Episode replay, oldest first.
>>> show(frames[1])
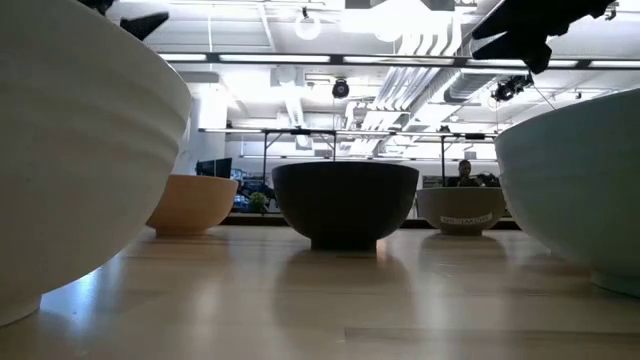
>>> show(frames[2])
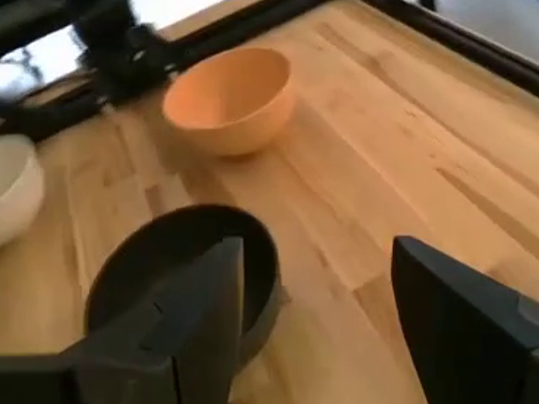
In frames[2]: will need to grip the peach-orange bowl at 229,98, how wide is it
approximately 14.8 centimetres
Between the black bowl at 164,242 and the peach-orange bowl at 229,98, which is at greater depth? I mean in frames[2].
the peach-orange bowl
